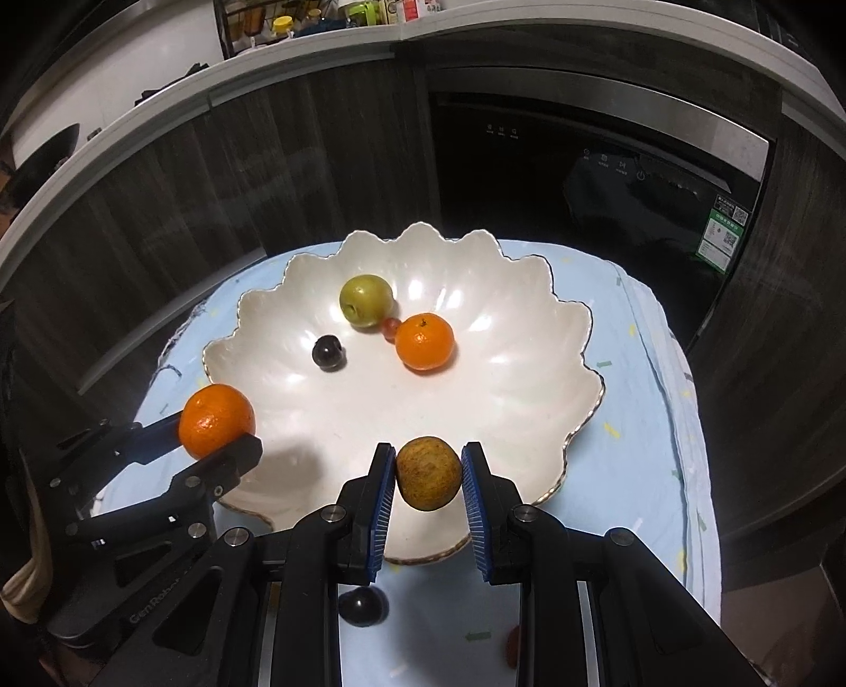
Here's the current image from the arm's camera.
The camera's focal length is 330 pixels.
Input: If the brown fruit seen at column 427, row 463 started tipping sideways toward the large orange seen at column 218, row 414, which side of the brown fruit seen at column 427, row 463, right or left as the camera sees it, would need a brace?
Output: left
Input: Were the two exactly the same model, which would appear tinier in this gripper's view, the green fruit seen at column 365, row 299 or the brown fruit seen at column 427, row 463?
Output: the green fruit
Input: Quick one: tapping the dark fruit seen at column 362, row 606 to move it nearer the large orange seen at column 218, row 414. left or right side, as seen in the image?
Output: right
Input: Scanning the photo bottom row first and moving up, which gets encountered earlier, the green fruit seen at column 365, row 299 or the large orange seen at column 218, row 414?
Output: the large orange
